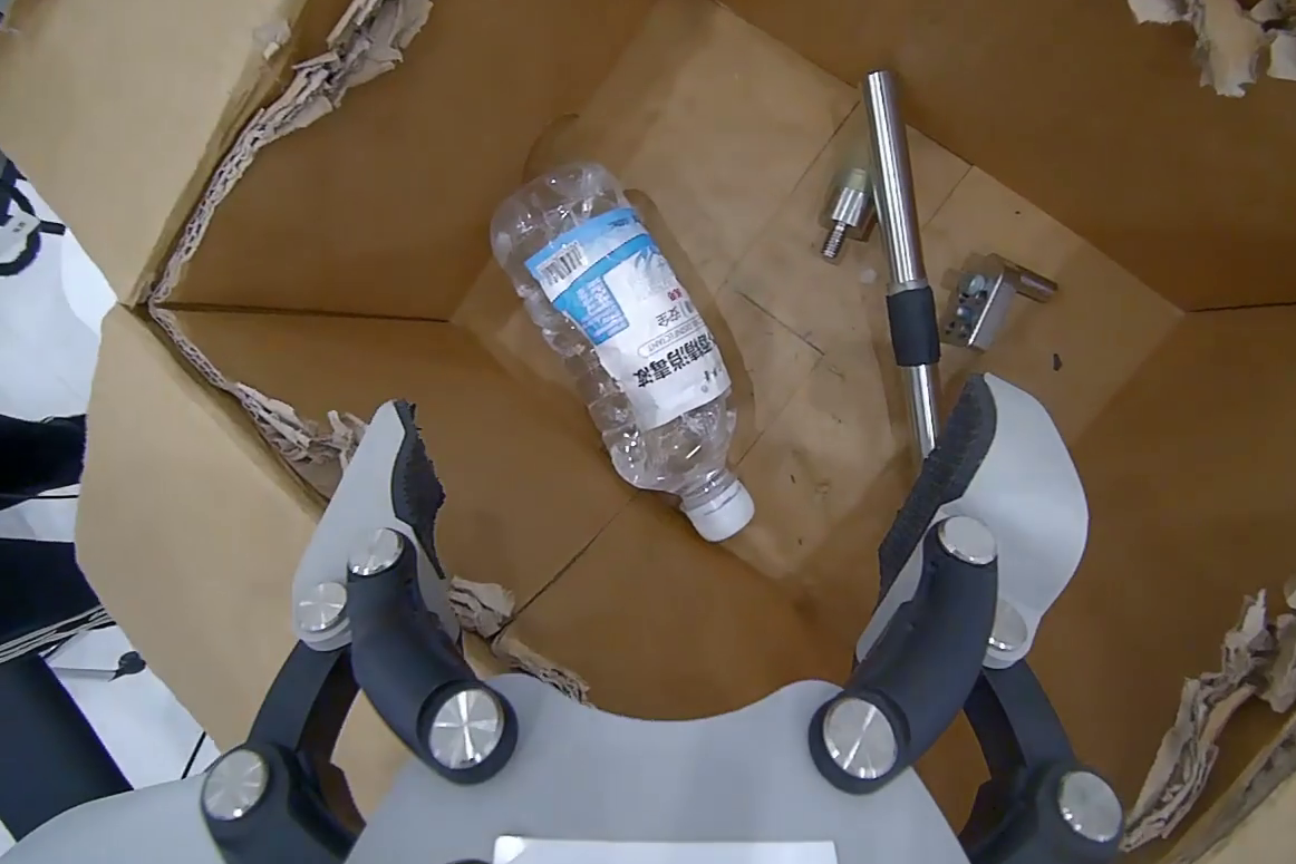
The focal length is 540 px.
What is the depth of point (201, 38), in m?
0.143
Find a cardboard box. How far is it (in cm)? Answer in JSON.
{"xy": [280, 99], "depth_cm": 15.4}
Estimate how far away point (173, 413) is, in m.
0.148
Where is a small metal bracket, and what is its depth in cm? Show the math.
Pixel: (988, 283)
Edges: (977, 349), (1016, 265)
Span in the image = sqrt((1016 - 977)**2 + (349 - 265)**2) = 93 px
Real span ~ 4.1 cm
Depth = focal length * real span / span in the image = 540 * 4.1 / 93 = 23.8 cm
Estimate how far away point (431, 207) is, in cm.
23.5
